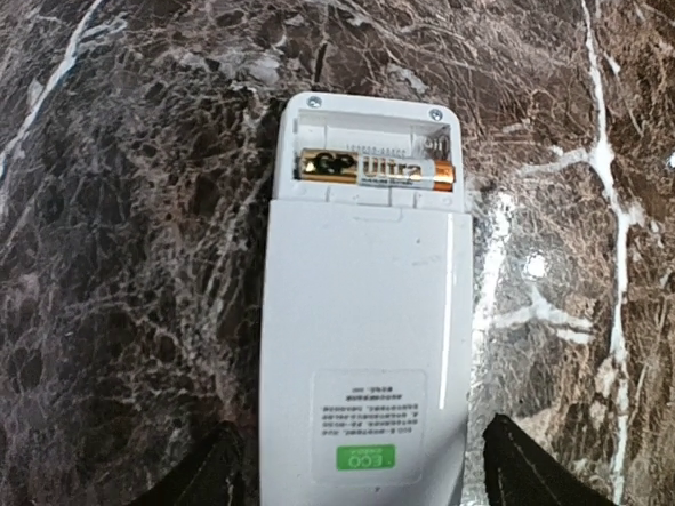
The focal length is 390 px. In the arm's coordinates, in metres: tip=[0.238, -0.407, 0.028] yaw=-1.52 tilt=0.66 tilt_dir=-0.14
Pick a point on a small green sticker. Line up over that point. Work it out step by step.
Small green sticker: pixel (359, 457)
Spot straight below the gripper: (365, 441)
Offset right in the image: about -0.002 m
Offset up in the image: about -0.002 m
Image right, in the arm's axes = (cos(yaw), sin(yaw)) = (cos(-1.52), sin(-1.52)) = (0.051, -0.999)
Image up, in the arm's axes = (-sin(yaw), cos(yaw)) = (0.999, 0.051)
Move = offset right * image right + offset up * image up = -0.002 * (0.051, -0.999) + (-0.002) * (0.999, 0.051) = (-0.002, 0.002) m
Goal = tip + move = (0.238, -0.407) + (-0.002, 0.002) = (0.236, -0.405) m
Distance to move = sqrt((-0.002)^2 + 0.002^2) = 0.003 m
Lined up before moving (within 0.02 m)? 0.003 < 0.02, so yes
